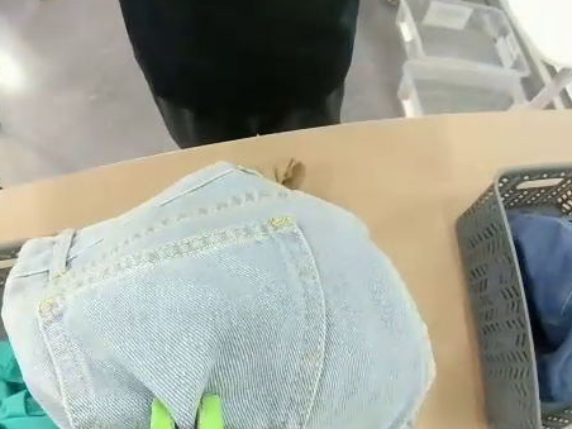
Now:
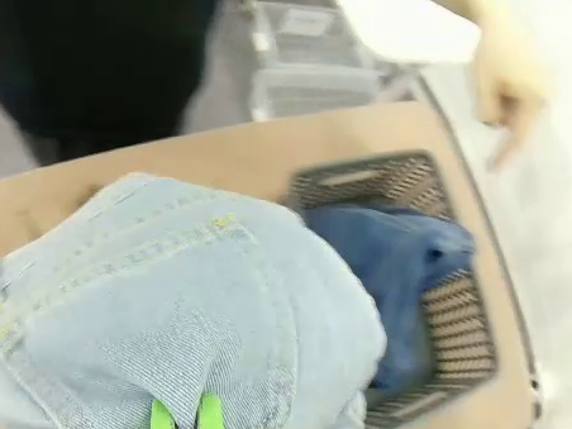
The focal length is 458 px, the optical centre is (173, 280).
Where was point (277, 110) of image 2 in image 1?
[424, 104]
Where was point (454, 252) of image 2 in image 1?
out of view
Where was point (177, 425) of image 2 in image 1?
moved
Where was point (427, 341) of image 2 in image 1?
out of view
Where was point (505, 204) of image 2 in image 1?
out of view
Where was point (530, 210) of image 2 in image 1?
out of view
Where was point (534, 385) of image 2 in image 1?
out of view
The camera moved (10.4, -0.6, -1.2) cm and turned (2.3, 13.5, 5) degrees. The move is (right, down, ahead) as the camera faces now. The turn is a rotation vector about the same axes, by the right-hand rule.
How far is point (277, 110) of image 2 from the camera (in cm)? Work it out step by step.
Match in image 1: (424, 104)
Lens distortion: too large to triangulate
Depth by eye: about 160.6 cm
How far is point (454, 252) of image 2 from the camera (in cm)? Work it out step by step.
Match in image 1: out of view, so can't triangulate
Depth by eye: about 42.1 cm
